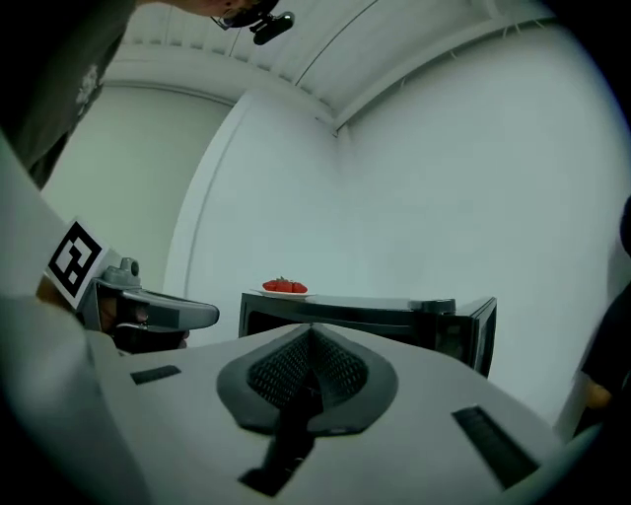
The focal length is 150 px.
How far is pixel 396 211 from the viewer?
84.6 cm

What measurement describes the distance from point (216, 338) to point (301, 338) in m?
0.714

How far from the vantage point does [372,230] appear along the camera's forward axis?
3.136 ft

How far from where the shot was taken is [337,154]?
51.70 inches

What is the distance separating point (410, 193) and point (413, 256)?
1.262ft

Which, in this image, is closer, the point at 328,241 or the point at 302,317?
the point at 302,317

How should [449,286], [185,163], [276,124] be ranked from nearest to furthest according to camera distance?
1. [449,286]
2. [185,163]
3. [276,124]

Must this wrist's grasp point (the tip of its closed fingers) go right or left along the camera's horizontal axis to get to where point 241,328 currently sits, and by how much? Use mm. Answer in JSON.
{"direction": "left", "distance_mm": 157}

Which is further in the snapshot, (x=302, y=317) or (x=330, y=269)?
(x=330, y=269)

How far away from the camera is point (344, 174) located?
1220 millimetres

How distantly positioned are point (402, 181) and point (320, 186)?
577mm

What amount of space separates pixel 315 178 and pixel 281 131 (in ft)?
1.507

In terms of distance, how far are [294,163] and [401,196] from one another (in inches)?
29.97

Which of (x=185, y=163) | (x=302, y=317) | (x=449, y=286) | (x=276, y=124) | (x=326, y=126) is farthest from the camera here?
(x=326, y=126)

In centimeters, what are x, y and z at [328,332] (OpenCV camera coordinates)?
(0.9, 5.3, 8.8)

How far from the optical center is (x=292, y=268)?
0.830 m

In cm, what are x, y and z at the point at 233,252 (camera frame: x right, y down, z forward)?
(-38.9, 1.6, 66.3)

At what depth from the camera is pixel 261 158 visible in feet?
2.729

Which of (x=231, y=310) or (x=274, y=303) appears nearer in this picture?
(x=274, y=303)

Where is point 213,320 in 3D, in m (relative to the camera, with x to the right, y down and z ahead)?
(-0.106, 0.074, 0.131)

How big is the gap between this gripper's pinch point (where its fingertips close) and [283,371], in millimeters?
42

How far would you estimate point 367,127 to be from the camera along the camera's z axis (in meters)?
1.117

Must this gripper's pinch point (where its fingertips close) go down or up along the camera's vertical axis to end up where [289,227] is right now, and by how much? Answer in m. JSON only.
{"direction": "up", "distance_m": 0.184}

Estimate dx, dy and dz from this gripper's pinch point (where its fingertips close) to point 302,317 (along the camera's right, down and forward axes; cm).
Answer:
(-1.4, 6.0, 13.1)

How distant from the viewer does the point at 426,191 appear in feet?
2.332

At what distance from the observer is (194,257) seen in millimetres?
557

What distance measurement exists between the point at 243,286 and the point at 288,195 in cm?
59.4
